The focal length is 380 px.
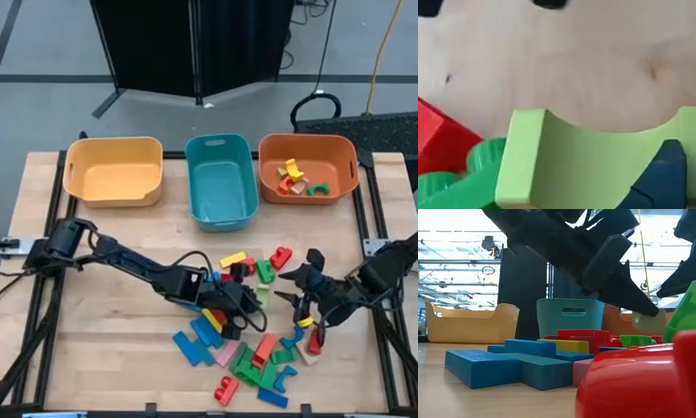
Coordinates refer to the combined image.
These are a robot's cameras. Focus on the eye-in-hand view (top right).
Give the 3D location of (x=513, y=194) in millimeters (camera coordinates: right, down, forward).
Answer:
(-11, 25, 110)

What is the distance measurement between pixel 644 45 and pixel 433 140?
0.382ft

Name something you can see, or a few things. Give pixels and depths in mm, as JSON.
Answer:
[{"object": "light green arch block", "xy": [589, 159], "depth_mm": 120}]

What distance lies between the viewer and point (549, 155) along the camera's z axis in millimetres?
118

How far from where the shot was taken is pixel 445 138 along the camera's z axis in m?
0.197

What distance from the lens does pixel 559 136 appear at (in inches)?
4.78

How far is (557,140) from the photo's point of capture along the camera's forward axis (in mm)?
121

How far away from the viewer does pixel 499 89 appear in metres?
0.236

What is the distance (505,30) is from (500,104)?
0.059 m

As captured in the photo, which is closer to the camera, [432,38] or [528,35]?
[528,35]

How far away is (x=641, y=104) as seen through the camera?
0.625 feet

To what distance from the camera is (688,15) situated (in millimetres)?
209

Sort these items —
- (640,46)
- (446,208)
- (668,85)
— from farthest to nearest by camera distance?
(640,46)
(668,85)
(446,208)

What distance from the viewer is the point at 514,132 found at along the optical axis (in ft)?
0.394

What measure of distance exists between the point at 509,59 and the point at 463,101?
37mm

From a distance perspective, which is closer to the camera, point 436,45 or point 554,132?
point 554,132

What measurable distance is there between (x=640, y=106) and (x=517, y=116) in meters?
0.087

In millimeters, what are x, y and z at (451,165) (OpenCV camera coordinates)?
(-49, 29, 203)
